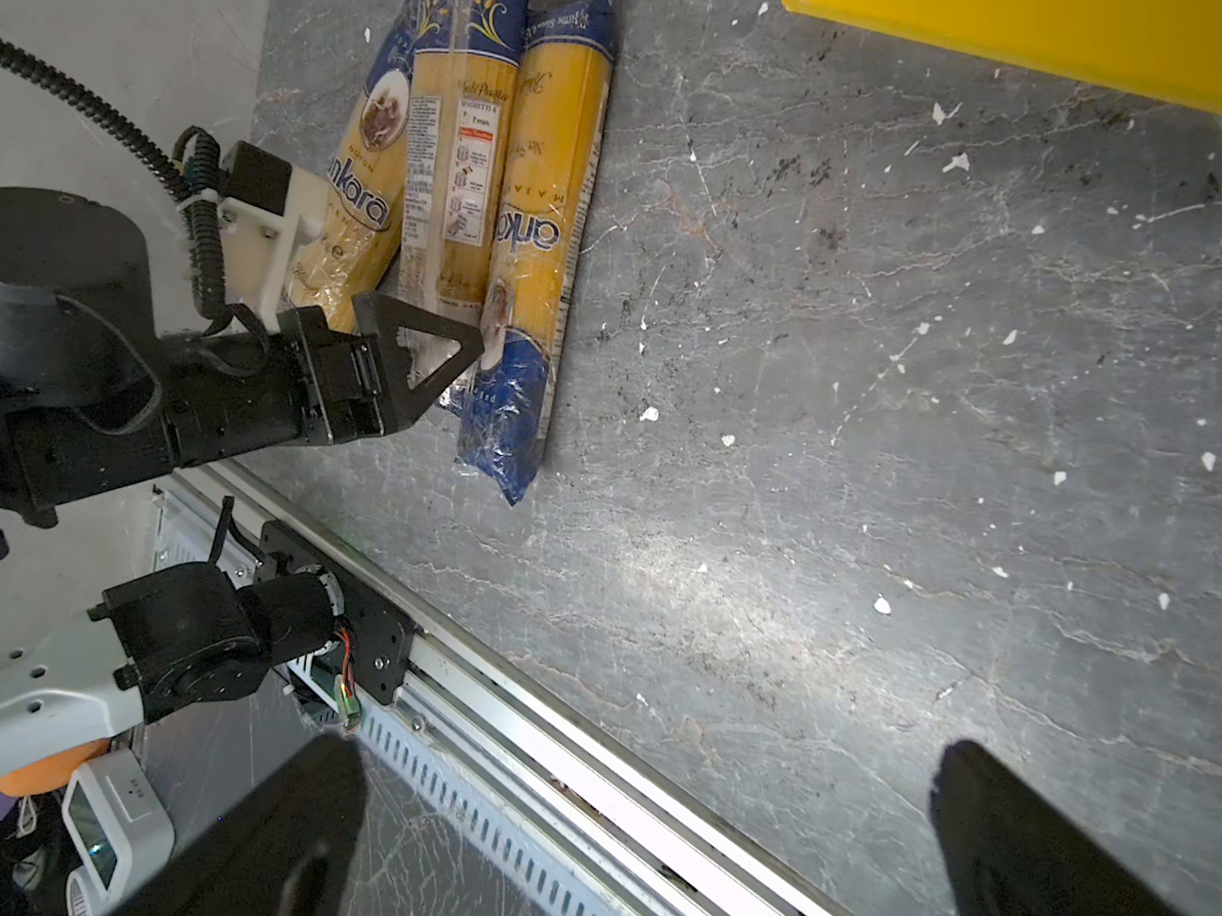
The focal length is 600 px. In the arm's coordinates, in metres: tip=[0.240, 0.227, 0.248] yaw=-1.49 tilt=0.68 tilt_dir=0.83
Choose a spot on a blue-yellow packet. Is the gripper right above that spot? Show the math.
Blue-yellow packet: pixel (552, 148)
Going straight down, the gripper lands at: (867, 531)
Error right in the image ≈ -0.171 m
Error up in the image ≈ 0.205 m
Image right, in the arm's axes = (cos(yaw), sin(yaw)) = (cos(-1.49), sin(-1.49)) = (0.081, -0.997)
Image up, in the arm's axes = (-sin(yaw), cos(yaw)) = (0.997, 0.081)
Move = error right × image right + error up × image up = -0.171 × (0.081, -0.997) + 0.205 × (0.997, 0.081) = (0.191, 0.187) m
New position = tip + move = (0.240, 0.227) + (0.191, 0.187) = (0.431, 0.414) m
Length of the move = √(0.191² + 0.187²) = 0.267 m
Lined up (within 0.02 m)? 0.267 ≥ 0.02, so no
